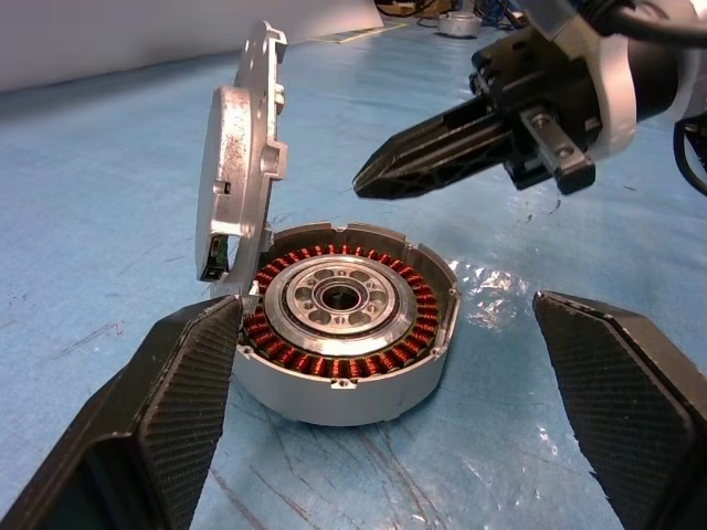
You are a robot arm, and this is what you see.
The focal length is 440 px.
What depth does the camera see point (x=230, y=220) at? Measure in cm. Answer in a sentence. Point (x=230, y=220) has a depth from the camera of 12.6 centimeters.
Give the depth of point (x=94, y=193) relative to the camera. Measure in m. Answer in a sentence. From where the picture was taken, point (x=94, y=193) is about 0.287 meters away.
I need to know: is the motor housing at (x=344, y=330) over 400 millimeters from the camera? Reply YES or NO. NO
